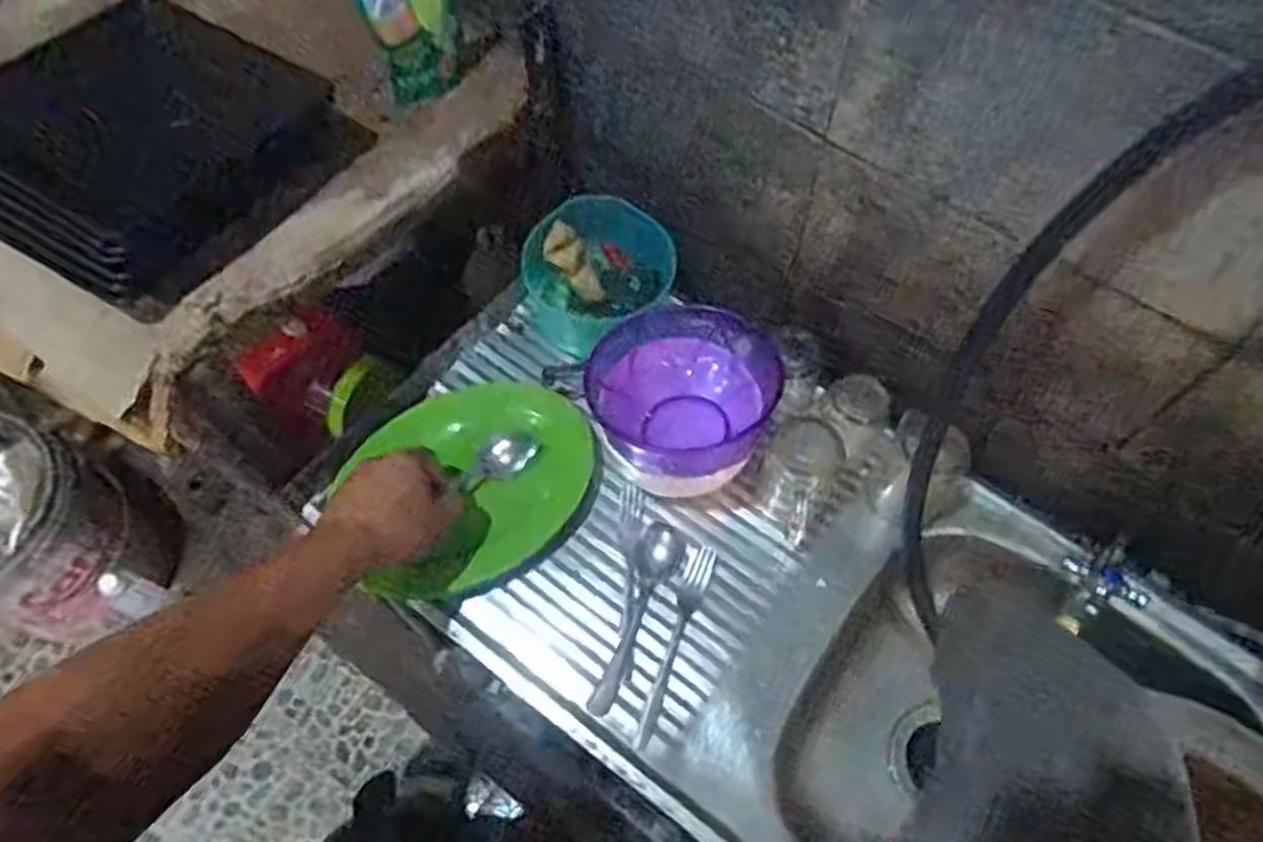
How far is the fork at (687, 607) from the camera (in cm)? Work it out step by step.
Edges: (709, 547), (633, 744)
Physical span across the view ≈ 17.9 cm
Span in the image = √((709 − 633)² + (744 − 547)²) = 211 px
Focal length ≈ 770 px
Depth = focal length × physical span / span in the image = 770 × 17.9 / 211 = 65.3 cm
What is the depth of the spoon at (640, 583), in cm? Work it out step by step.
Edges: (671, 527), (586, 709)
Physical span across the view ≈ 17.0 cm
Span in the image = √((671 − 586)² + (709 − 527)²) = 201 px
Depth = focal length × physical span / span in the image = 770 × 17.0 / 201 = 65.1 cm
